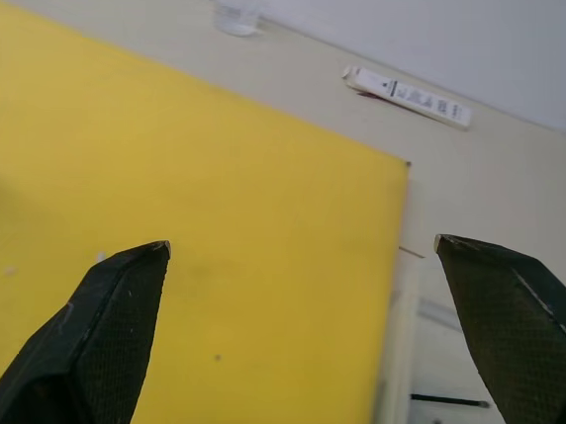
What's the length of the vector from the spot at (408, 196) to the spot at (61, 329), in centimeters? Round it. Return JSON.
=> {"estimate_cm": 36}
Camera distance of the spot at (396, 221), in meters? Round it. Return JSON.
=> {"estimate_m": 0.33}
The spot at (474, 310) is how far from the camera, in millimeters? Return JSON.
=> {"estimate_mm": 87}
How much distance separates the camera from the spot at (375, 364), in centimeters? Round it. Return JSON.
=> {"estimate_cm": 24}
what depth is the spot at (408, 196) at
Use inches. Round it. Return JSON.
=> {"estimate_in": 15}
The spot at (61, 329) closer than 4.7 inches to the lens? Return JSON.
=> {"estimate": true}
